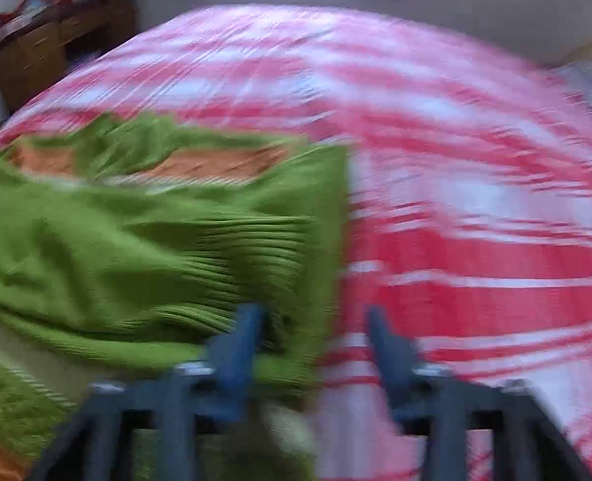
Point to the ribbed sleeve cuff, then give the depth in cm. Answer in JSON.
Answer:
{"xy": [253, 239], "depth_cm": 11.6}

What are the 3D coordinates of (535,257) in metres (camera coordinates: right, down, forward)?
(0.159, 0.013, 0.155)

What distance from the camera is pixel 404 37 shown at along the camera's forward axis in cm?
59.5

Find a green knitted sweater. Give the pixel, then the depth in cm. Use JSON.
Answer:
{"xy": [120, 249], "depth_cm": 11.9}

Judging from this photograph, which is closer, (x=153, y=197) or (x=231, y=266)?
(x=231, y=266)

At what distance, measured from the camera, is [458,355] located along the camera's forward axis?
0.383 ft

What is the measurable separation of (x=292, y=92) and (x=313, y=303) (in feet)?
0.801

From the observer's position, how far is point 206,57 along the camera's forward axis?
14.98 inches

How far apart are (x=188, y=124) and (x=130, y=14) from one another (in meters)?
2.223

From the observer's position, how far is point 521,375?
4.19 inches

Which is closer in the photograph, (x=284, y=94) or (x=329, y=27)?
(x=284, y=94)

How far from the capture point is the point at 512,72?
1.771ft

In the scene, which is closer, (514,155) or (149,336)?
(149,336)

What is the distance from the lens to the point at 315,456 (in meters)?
0.089

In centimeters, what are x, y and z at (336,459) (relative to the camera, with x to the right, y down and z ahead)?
(1.3, 8.0, 8.8)

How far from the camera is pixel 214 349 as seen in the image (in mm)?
84

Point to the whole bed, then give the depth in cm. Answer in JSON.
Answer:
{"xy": [503, 200], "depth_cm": 19.1}

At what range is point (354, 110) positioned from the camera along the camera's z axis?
261 mm

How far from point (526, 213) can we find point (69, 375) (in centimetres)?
30.1

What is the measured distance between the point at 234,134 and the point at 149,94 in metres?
0.165
